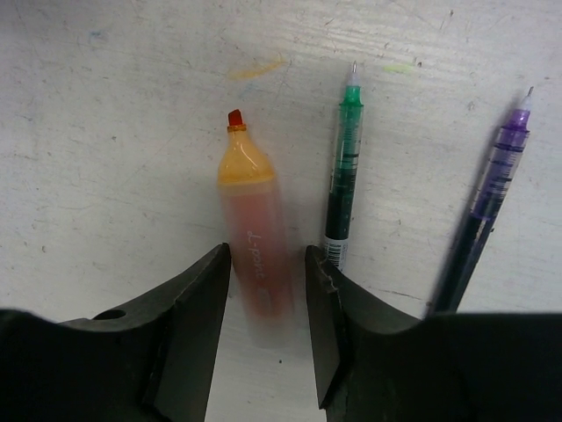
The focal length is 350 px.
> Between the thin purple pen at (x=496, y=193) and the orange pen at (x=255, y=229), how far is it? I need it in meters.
0.091 meters
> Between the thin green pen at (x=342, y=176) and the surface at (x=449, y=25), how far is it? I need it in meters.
0.062 meters
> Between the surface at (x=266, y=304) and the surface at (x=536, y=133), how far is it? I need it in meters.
0.124 meters
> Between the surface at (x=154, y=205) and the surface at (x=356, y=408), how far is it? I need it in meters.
0.119 meters
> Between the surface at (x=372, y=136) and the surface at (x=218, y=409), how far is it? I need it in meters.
0.165 meters
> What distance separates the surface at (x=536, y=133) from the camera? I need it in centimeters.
12.3 centimeters
